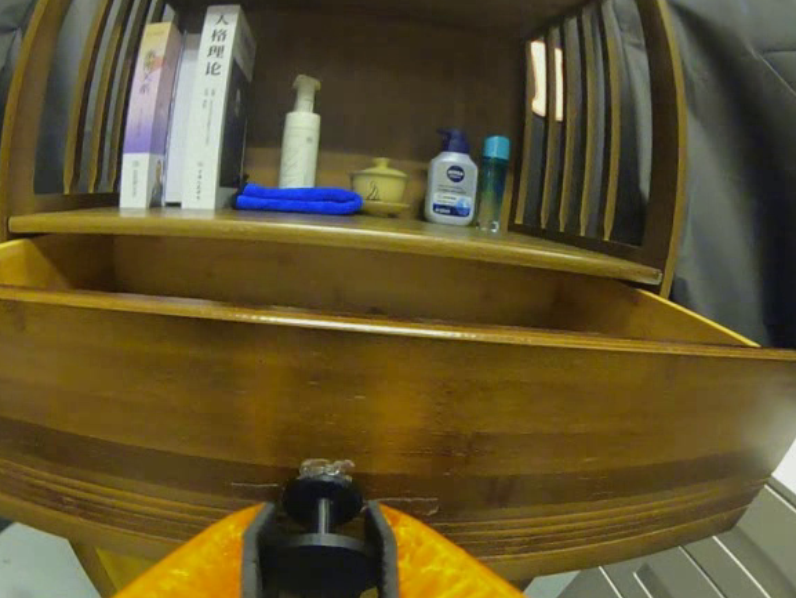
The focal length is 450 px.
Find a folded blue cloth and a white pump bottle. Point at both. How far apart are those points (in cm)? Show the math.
Folded blue cloth: pixel (297, 199), depth ≈ 44.8 cm
White pump bottle: pixel (301, 138), depth ≈ 47.9 cm
Offset across the image ≈ 9.9 cm
Depth offset = 47.9 - 44.8 = 3.1 cm
Distance = √(offset across the image² + depth offset²) = √(9.9² + 3.1²) = 10.4 cm
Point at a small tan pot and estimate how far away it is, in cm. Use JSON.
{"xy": [384, 187], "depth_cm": 50.8}
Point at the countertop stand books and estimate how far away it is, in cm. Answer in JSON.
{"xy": [203, 116], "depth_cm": 38.1}
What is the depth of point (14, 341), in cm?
14.0
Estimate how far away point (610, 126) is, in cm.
33.7
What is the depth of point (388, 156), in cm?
58.1
